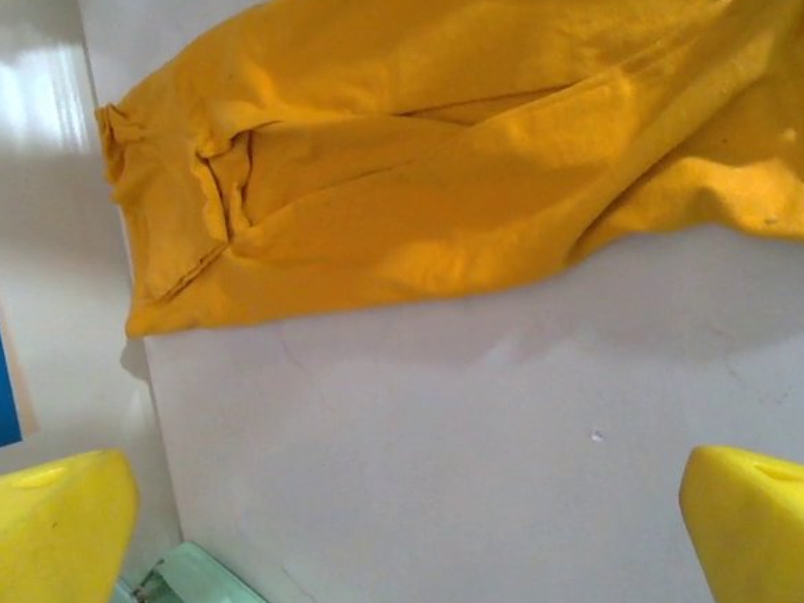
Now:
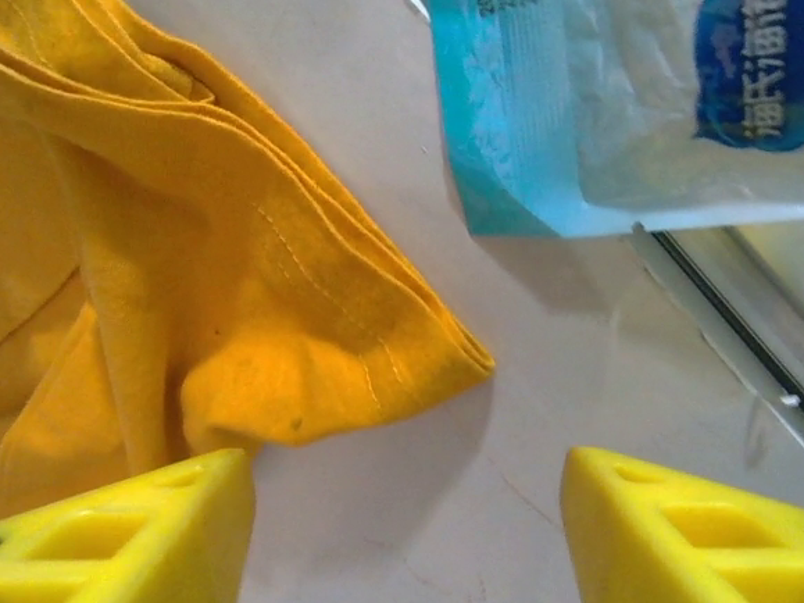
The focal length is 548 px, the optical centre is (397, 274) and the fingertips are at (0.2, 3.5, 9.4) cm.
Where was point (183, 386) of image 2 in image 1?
[681, 160]
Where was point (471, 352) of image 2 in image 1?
out of view
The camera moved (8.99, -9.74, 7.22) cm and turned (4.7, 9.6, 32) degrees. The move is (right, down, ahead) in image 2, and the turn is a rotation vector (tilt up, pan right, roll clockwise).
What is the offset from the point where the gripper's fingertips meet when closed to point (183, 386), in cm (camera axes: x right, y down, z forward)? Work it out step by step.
Match in image 1: (681, 160)
Lens distortion: small
Corrected for the turn = (681, 160) rotated by (-4.7, -9.6, -32) degrees = (491, 111)
Shift in x = 491 - 183 = 308 px
Pixels from centre = 491 - 397 = 94 px
Depth = (focal length × move right - pixels from centre × move ahead) / shift = (548 × 8.99 - 94 × 7.22) / 308 = (4926.52 - 678.68) / 308 = 4247.84 / 308 = 13.8 cm
Right of the camera = (x - centre x) × depth / focal length = (183 - 397) × 13.8 / 548 = -5.4 cm
Down from the camera = (y - centre y) × depth / focal length = (386 - 274) × 13.8 / 548 = 2.8 cm
Offset = (right, down, depth) - fingertips = (-5.4, 2.8, 13.8) - (0.2, 3.5, 9.4) = (-5.6, -0.7, 4.4) cm
Between the fingers? no
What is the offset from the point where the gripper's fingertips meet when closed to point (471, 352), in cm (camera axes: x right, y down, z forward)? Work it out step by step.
Match in image 1: out of view, so can't triangulate
Depth ≈ 10.9 cm
Right of the camera = (x - centre x) × depth / focal length = (471 - 397) × 10.9 / 548 = 1.5 cm
Down from the camera = (y - centre y) × depth / focal length = (352 - 274) × 10.9 / 548 = 1.6 cm
Offset = (right, down, depth) - fingertips = (1.5, 1.6, 10.9) - (0.2, 3.5, 9.4) = (1.3, -1.9, 1.5) cm
Between the fingers? no
